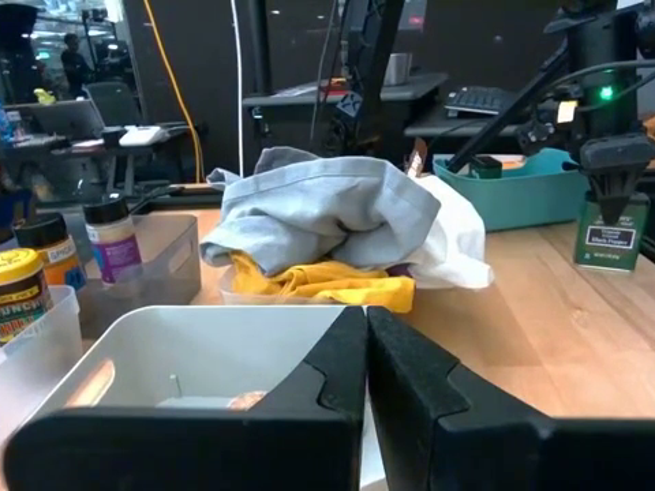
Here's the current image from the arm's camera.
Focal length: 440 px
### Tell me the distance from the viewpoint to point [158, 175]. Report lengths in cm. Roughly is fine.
Maybe 286 centimetres.

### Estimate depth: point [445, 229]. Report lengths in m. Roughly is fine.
Maybe 0.35 metres.

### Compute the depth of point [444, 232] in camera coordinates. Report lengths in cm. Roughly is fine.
It's roughly 35 centimetres from the lens.

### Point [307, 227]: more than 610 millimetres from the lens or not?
no

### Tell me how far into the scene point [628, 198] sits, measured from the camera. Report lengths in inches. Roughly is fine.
Around 18 inches.

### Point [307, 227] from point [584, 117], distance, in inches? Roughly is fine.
The distance is about 13 inches.

